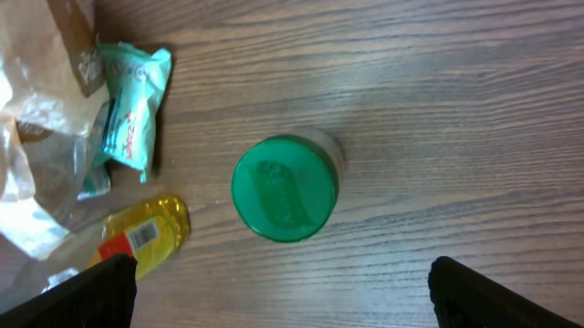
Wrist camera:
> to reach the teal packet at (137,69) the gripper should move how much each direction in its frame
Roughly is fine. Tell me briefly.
Looks like 13 centimeters left, 4 centimeters up and 19 centimeters forward.
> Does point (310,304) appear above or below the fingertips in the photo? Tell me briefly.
Point (310,304) appears below the fingertips in the photo.
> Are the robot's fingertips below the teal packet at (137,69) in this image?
Yes.
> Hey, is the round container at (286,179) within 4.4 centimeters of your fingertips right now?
no
